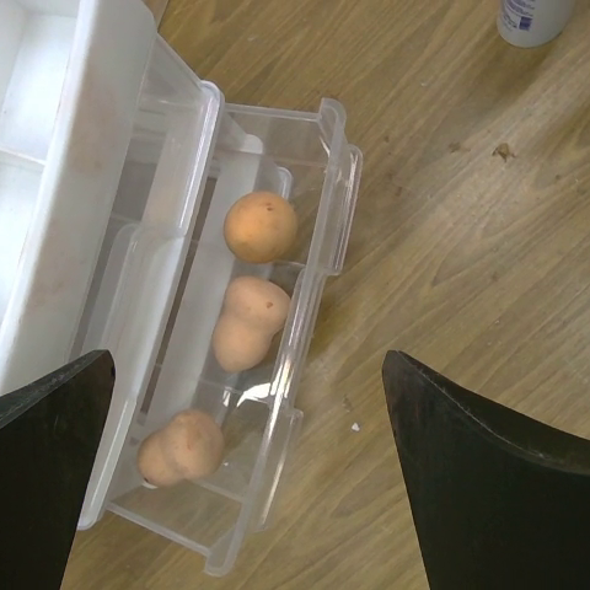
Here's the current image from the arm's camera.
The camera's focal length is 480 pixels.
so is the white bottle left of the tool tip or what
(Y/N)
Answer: N
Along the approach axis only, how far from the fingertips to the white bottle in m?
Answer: The white bottle lies ahead of the gripper tips, along the gripper axis, by 0.243m.
